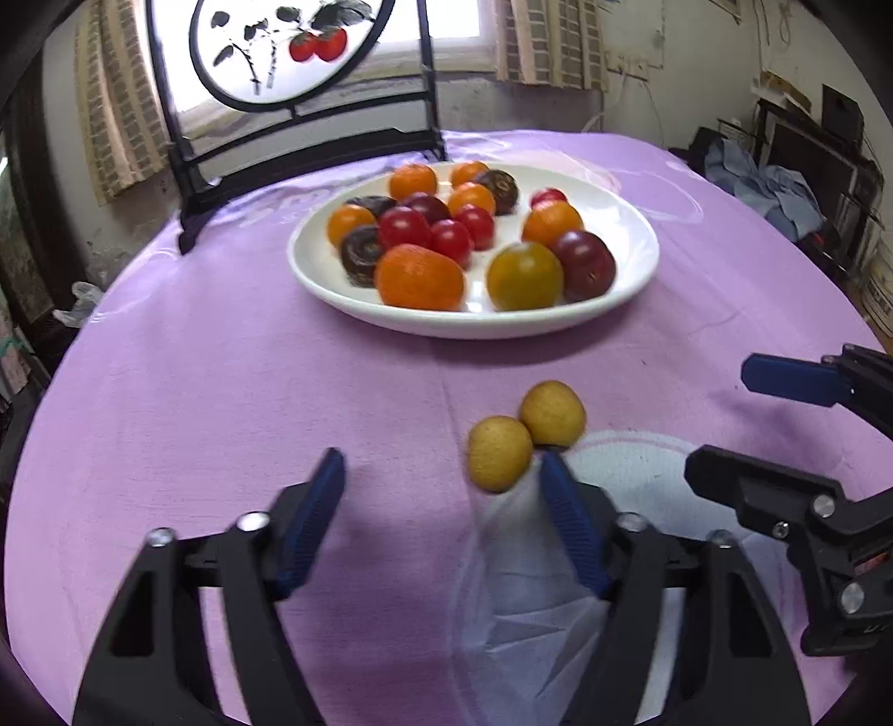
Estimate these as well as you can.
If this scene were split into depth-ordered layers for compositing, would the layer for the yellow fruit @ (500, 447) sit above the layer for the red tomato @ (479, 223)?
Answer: Yes
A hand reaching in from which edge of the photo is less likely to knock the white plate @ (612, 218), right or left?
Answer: Left
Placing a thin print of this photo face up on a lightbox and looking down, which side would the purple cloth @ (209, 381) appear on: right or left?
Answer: Left
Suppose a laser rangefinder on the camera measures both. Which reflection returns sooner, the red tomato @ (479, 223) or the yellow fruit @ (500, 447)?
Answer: The yellow fruit
